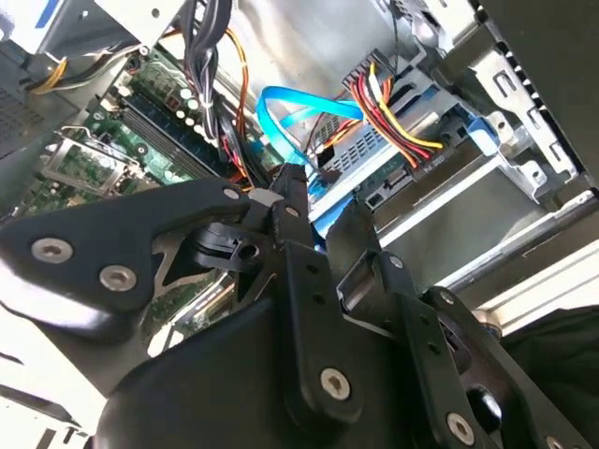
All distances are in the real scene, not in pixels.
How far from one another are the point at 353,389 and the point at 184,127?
293mm

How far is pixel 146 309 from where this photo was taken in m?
0.067

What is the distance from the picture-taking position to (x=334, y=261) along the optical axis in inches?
5.31

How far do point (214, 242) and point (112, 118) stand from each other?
0.839 ft

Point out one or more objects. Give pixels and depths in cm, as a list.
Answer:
- black plug [426,159]: 18.2 cm

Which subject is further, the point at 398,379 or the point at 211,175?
the point at 211,175

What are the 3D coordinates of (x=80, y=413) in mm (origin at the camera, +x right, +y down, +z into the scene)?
(-35, 31, 60)

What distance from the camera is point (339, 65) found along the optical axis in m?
0.309

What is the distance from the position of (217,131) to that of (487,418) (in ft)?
0.763

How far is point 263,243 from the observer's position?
11.1 centimetres

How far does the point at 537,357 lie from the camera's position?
719 millimetres

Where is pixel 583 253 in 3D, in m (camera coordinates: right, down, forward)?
(0.326, 0.036, 0.419)

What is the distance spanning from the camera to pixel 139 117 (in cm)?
29.3

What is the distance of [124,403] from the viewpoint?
2.06 inches

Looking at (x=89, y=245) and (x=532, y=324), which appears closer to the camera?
(x=89, y=245)

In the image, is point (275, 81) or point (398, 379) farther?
point (275, 81)

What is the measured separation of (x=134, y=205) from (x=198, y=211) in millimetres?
16

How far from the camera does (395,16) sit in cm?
28.4
